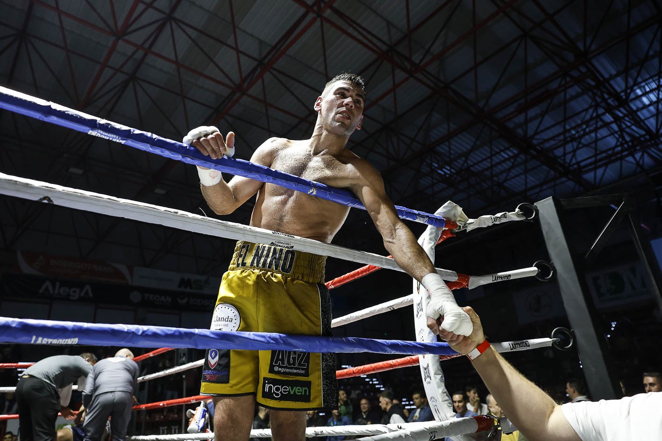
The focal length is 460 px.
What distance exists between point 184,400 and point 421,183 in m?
9.80

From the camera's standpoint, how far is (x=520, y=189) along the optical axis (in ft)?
38.8

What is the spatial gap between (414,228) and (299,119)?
259 inches

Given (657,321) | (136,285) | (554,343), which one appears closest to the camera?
(554,343)

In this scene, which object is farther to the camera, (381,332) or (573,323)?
(381,332)

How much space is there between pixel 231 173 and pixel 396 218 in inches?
21.0

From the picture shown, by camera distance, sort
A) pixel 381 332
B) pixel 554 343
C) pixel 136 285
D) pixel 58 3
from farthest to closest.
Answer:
pixel 381 332
pixel 136 285
pixel 58 3
pixel 554 343

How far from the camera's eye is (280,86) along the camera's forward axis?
8.07 m

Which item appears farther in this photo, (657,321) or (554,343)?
(657,321)

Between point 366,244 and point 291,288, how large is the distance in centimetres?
1295

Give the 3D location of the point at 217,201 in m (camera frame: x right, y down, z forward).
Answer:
(-0.40, -0.07, 1.62)

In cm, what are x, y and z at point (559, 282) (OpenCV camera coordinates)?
(79, 22, 159)

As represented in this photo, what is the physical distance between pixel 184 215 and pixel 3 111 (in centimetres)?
934

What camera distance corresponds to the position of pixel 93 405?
3.22m

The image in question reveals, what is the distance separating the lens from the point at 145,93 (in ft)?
25.4

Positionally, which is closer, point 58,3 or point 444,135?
point 58,3

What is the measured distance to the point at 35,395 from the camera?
9.66ft

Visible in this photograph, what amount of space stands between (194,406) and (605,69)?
917cm

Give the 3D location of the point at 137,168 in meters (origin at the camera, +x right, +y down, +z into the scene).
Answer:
(-4.07, -1.09, 9.63)

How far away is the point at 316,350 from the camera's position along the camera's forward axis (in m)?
1.12

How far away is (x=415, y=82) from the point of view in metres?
8.38

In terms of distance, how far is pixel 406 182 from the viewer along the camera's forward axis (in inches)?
455

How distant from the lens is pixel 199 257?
531 inches
